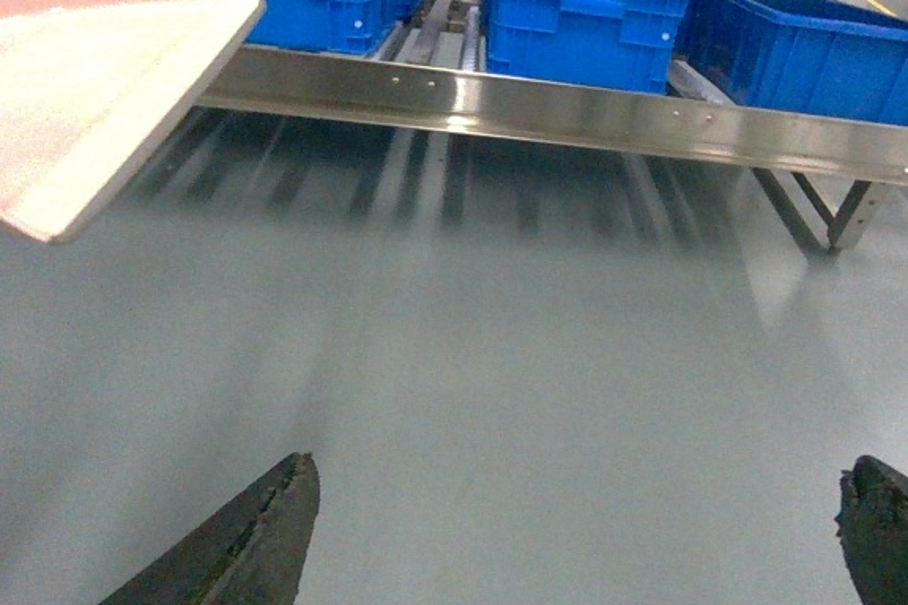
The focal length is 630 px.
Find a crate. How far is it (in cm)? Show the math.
Position in the image: (590, 24)
Edge pixels: (491, 10), (675, 36)
Span in the image = √((675 − 491)² + (36 − 10)²) = 186 px
True span ≈ 30.7 cm
Depth = focal length × true span ÷ span in the image = 630 × 30.7 ÷ 186 = 104.0 cm
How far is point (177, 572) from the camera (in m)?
0.073
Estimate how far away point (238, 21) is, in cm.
34.4
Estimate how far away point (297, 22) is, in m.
1.064
